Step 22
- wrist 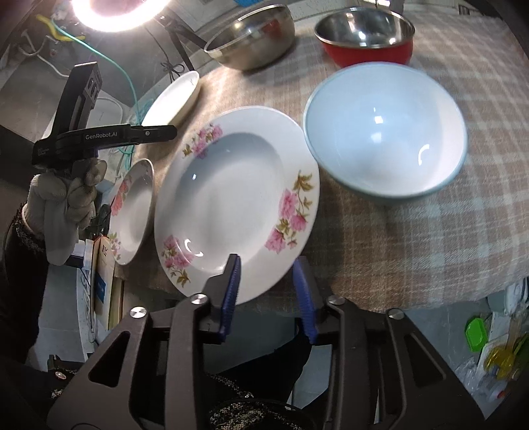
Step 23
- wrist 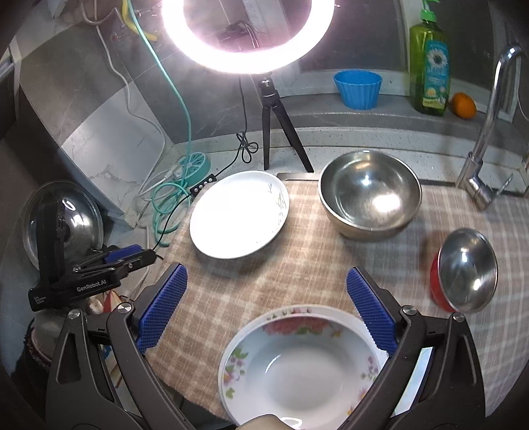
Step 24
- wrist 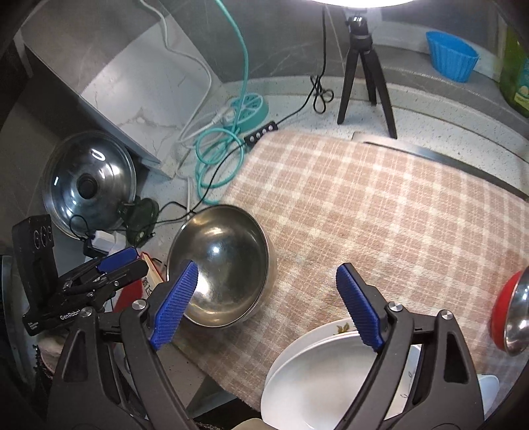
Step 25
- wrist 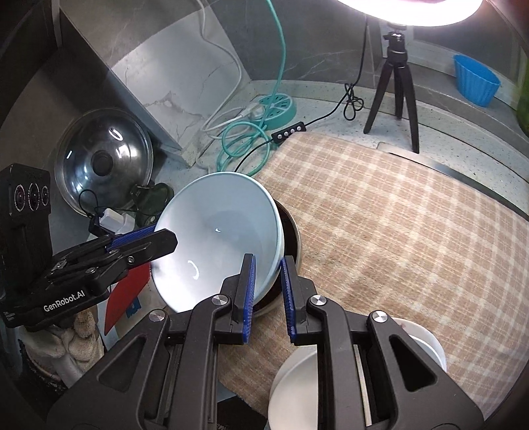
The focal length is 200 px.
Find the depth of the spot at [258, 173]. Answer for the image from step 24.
About 326 mm.
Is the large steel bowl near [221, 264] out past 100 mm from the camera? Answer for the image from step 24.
Yes.
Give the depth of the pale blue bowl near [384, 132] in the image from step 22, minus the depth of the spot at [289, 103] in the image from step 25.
-282 mm.
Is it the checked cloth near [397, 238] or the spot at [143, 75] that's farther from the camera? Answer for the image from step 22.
The spot at [143, 75].
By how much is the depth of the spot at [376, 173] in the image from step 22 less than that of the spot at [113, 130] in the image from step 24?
215 mm.
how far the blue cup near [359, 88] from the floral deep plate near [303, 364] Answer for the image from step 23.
About 473 mm.
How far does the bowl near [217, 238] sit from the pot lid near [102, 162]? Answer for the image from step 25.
About 439 mm.
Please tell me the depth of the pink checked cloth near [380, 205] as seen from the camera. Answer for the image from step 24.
About 229 mm.
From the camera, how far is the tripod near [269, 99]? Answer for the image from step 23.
About 323 mm.
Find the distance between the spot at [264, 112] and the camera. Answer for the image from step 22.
About 186 mm.
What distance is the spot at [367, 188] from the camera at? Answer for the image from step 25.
About 259 mm.
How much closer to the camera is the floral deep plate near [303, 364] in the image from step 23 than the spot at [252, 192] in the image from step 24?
122 mm.
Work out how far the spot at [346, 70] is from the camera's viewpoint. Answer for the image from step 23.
About 377 mm.
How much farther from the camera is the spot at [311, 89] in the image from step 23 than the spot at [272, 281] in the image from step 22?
326 mm.
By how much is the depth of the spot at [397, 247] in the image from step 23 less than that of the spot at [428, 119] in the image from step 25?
37 mm.
